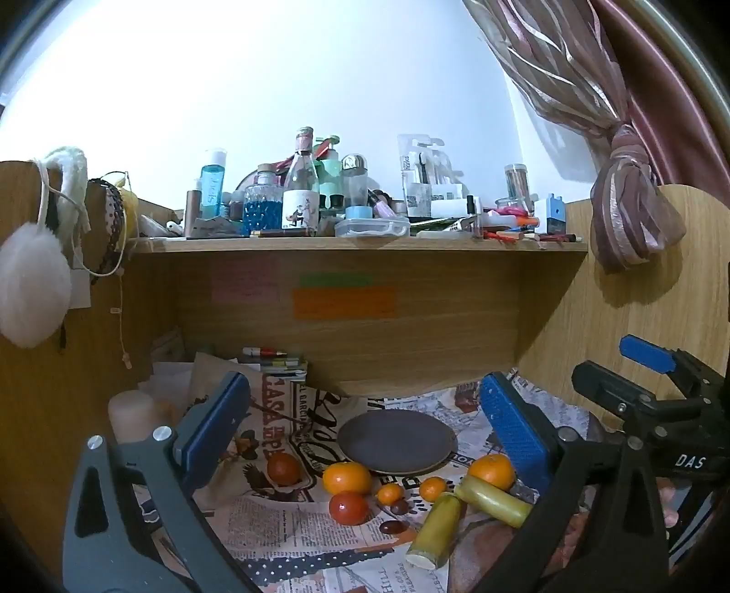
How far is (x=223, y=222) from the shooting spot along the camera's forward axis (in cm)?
33.6

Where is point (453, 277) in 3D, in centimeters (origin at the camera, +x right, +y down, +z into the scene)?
(18.8, -3.5, 56.9)

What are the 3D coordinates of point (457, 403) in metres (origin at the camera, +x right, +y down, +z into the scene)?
(0.209, 0.245, 0.569)

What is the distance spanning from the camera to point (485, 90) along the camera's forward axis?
0.547 metres

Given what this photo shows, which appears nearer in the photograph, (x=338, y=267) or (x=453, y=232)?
(x=453, y=232)

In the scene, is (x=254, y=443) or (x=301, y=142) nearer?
(x=301, y=142)

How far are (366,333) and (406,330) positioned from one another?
8.4cm

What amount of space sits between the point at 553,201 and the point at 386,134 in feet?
1.210

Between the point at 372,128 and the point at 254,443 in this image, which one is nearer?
the point at 254,443

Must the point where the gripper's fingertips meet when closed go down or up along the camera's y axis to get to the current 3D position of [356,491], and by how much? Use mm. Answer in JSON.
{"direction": "down", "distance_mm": 208}

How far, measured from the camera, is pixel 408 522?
0.245 m

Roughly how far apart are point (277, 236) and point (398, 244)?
14.6cm

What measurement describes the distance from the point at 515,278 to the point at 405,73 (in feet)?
1.849

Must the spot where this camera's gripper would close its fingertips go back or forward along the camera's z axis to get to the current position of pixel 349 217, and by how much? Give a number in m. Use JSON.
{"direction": "forward", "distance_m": 0.206}

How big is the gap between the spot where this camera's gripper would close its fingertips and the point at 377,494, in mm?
269

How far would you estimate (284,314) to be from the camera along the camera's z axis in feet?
1.742

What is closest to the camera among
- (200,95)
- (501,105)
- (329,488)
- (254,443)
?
(329,488)

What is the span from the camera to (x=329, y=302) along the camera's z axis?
54.1cm

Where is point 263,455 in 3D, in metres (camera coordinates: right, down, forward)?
(-0.162, 0.258, 0.375)

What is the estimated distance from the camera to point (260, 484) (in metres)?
0.305

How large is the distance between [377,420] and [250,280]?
0.361m

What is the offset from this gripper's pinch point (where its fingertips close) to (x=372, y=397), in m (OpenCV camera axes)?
(0.017, 0.187, 0.440)

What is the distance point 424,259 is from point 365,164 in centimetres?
22.8

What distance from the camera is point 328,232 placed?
1.171 ft

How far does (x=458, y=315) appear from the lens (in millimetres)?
580

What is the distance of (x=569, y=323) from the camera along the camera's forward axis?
1.411 feet

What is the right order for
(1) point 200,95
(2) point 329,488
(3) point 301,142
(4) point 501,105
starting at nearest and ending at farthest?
(2) point 329,488 < (3) point 301,142 < (1) point 200,95 < (4) point 501,105
